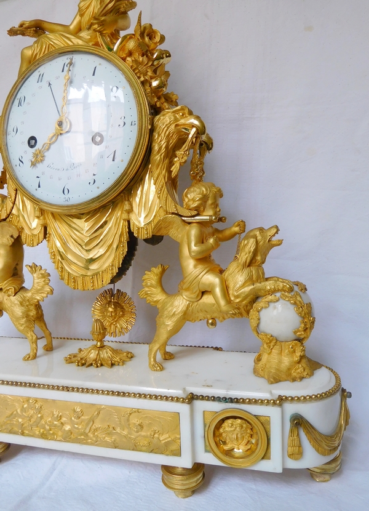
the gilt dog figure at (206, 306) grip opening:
9.3 centimetres.
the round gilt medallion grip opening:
4.6 centimetres.
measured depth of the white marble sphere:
44.8 centimetres.
